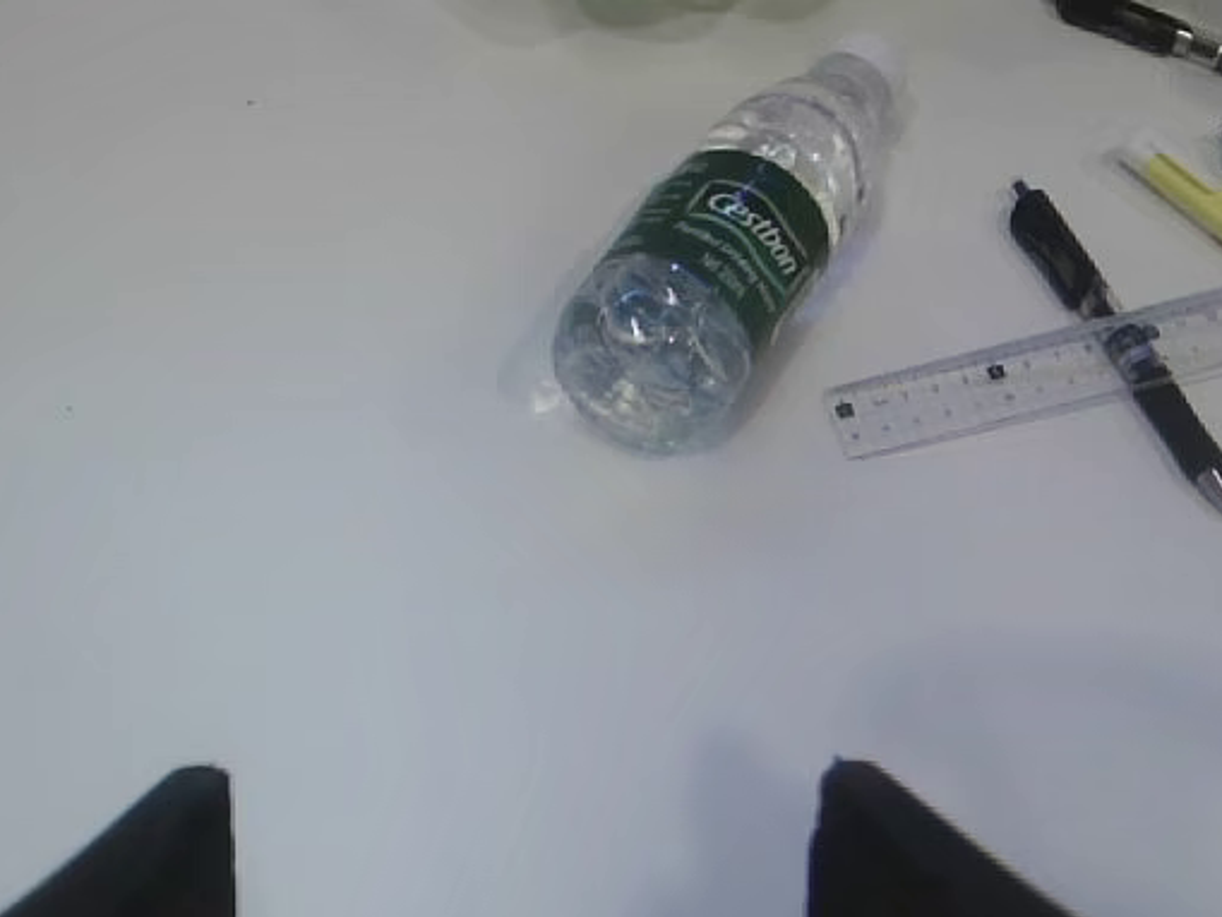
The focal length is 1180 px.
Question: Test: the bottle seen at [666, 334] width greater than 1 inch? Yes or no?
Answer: Yes

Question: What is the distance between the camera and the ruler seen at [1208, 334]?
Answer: 39.0 centimeters

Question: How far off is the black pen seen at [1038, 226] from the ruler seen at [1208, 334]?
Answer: 6.8 centimeters

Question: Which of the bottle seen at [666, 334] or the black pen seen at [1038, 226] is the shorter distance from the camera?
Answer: The bottle

